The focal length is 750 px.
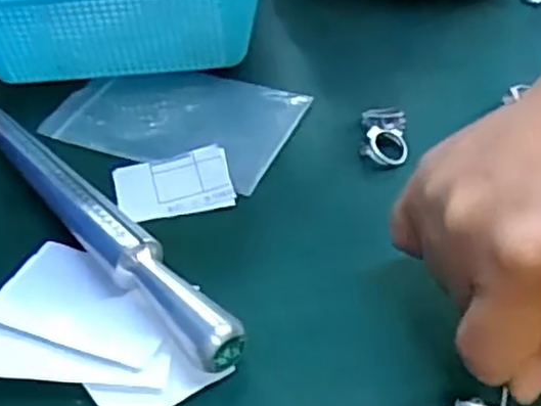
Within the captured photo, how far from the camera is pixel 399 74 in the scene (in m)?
0.425

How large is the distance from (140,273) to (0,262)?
73 mm

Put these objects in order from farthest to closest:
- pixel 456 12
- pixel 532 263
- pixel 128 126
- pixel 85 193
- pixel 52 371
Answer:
1. pixel 456 12
2. pixel 128 126
3. pixel 85 193
4. pixel 52 371
5. pixel 532 263

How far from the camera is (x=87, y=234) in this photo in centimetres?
32.7

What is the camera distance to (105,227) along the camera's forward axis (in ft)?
1.043

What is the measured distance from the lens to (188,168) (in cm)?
36.5

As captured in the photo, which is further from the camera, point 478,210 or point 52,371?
point 52,371

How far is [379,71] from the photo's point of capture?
426 mm

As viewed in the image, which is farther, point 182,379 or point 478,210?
point 182,379

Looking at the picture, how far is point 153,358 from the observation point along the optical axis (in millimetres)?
285

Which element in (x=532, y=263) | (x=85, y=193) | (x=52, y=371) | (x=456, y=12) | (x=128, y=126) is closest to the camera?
(x=532, y=263)

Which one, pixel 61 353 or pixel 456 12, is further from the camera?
pixel 456 12

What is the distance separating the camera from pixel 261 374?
0.283 m

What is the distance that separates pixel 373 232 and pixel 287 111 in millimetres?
93

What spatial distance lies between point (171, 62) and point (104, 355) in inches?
7.34

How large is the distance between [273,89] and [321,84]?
0.027m

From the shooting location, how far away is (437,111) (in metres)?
0.385

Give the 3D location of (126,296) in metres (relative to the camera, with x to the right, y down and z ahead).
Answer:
(-0.060, 0.039, 0.312)

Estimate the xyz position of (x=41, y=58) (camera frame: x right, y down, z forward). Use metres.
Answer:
(-0.124, -0.078, 0.404)

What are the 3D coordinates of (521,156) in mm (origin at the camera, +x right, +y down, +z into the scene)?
(79, -14, 239)

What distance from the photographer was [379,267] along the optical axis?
0.321 m

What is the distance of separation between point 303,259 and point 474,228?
10.9cm

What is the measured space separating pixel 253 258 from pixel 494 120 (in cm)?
11.9
